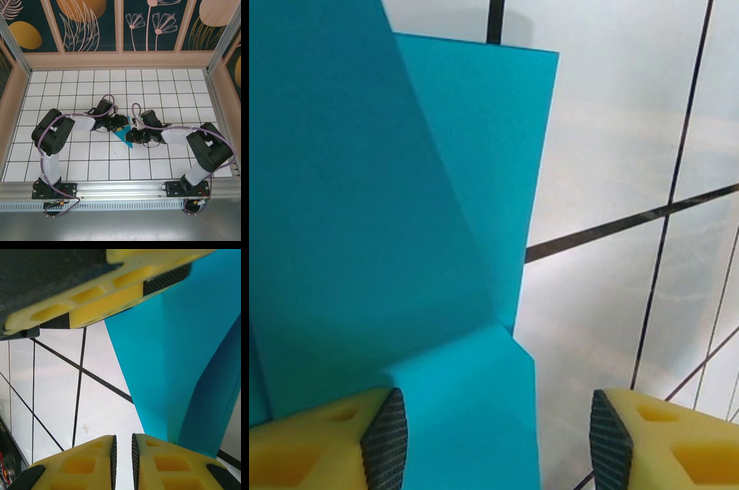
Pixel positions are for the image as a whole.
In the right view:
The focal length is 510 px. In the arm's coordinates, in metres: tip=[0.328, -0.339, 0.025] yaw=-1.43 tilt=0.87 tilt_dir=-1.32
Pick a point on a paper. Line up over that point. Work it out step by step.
Paper: at (337, 198)
Spot straight below the gripper: (447, 381)
Offset right in the image ≈ -0.018 m
Offset up in the image ≈ 0.043 m
Image right, in the arm's axes = (cos(yaw), sin(yaw)) = (cos(-1.43), sin(-1.43)) = (0.140, -0.990)
Image up, in the arm's axes = (-sin(yaw), cos(yaw)) = (0.990, 0.140)
Move = offset right * image right + offset up * image up = -0.018 * (0.140, -0.990) + 0.043 * (0.990, 0.140) = (0.040, 0.024) m
New position = tip + move = (0.328, -0.339) + (0.040, 0.024) = (0.368, -0.315) m
Length of the move = sqrt(0.040^2 + 0.024^2) = 0.047 m
Lined up before moving (within 0.02 m)? 0.047 >= 0.02, so no
